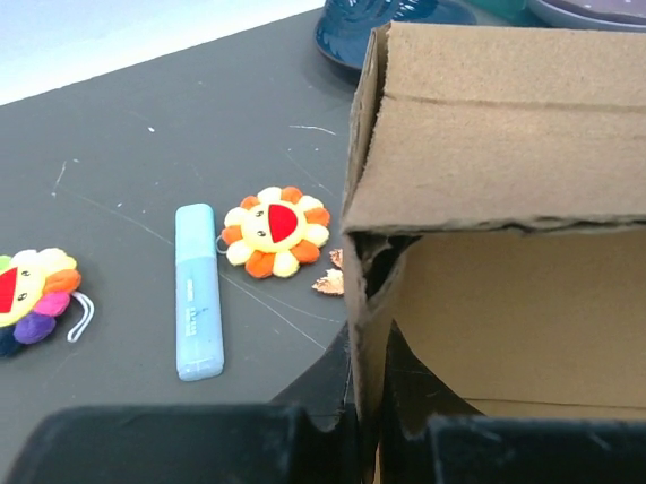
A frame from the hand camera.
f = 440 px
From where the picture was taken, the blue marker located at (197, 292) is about 25 centimetres away.
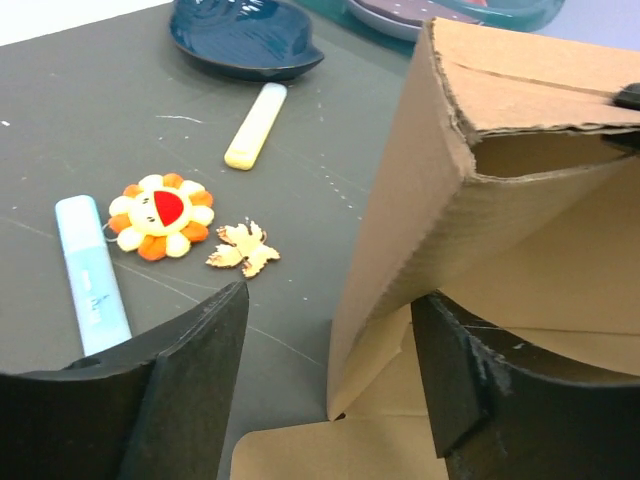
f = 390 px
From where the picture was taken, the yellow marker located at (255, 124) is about 34 centimetres away.
